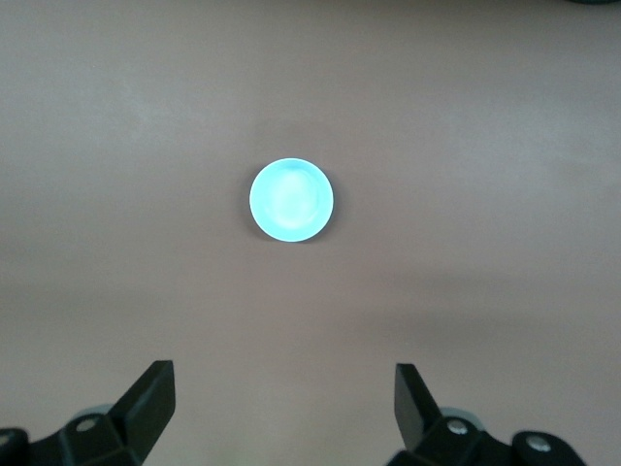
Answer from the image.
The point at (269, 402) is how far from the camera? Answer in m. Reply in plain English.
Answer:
0.627 m, roughly.
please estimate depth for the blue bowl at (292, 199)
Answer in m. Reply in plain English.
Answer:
0.568 m.
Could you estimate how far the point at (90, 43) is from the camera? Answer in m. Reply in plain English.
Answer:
Close to 0.537 m.
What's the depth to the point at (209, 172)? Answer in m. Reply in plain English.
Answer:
It's roughly 0.570 m from the lens.
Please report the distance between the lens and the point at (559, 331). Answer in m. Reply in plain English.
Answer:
0.622 m, roughly.
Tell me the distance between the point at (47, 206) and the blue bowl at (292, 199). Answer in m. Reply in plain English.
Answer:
roughly 0.375 m
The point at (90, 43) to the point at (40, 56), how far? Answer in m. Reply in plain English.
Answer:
Approximately 0.075 m.
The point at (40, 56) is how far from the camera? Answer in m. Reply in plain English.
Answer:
Looks like 0.537 m.
